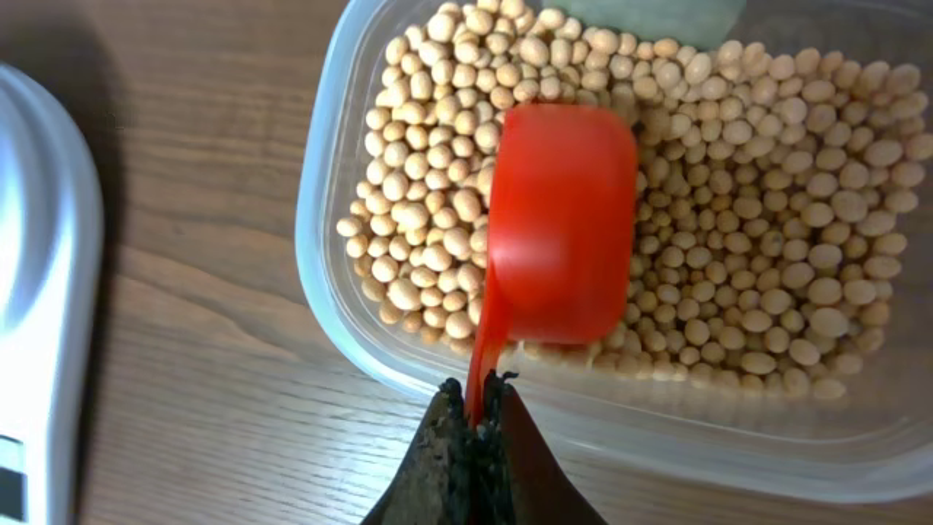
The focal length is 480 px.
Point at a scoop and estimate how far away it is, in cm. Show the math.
Location: (561, 204)
Opposite edges: (488, 259), (627, 277)
Apparent span = sqrt((627 - 488)^2 + (277 - 259)^2) = 140 px
Physical span: about 3.3 cm
Depth = focal length * physical span / apparent span = 480 * 3.3 / 140 = 11.3 cm
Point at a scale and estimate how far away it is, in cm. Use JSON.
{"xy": [50, 190], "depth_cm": 19.4}
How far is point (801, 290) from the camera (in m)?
0.126
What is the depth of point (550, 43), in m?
0.125
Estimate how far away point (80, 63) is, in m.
0.225
